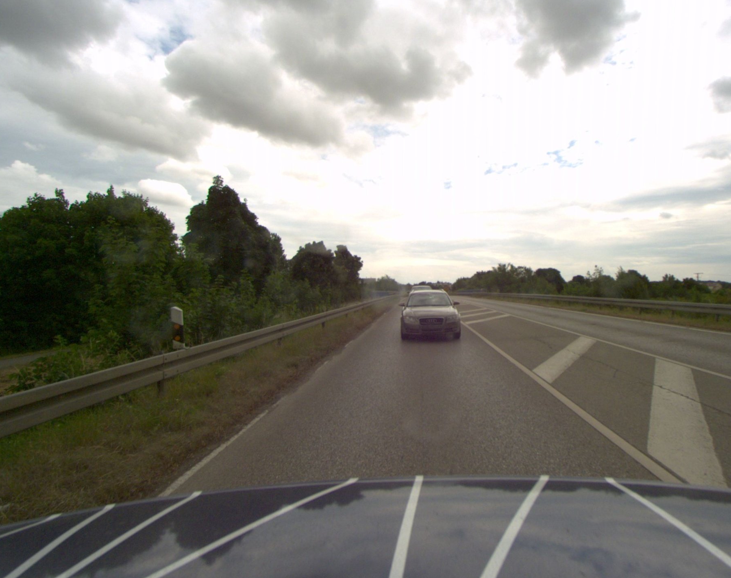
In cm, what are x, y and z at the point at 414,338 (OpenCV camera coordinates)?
(140, 136, 1008)

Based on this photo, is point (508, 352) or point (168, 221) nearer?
point (508, 352)

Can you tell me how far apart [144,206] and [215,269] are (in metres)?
13.1

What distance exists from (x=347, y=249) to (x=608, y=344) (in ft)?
143

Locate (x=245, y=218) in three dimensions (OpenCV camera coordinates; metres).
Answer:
(-5.98, -3.65, 20.31)

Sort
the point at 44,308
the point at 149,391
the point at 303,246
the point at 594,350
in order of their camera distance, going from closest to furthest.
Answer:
the point at 149,391 < the point at 594,350 < the point at 44,308 < the point at 303,246

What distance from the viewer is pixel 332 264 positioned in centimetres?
4246

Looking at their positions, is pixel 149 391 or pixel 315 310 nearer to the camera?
pixel 149 391

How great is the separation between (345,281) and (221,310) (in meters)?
37.9

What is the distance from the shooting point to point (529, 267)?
2034 inches

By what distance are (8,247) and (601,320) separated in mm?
29641

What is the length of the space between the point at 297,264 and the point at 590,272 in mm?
29510

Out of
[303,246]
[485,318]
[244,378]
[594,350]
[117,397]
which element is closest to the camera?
[117,397]

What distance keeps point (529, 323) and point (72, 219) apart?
2602cm

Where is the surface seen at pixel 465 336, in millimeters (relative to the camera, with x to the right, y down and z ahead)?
(3329, 1552, 11708)

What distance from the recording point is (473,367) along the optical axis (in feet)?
23.7

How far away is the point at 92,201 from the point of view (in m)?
23.9

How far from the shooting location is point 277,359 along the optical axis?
8.17 m

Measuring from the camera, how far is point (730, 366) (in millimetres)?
5924

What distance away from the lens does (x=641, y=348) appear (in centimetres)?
800

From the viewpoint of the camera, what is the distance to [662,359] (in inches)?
266

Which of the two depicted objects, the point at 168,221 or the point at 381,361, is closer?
the point at 381,361

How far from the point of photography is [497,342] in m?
10.1
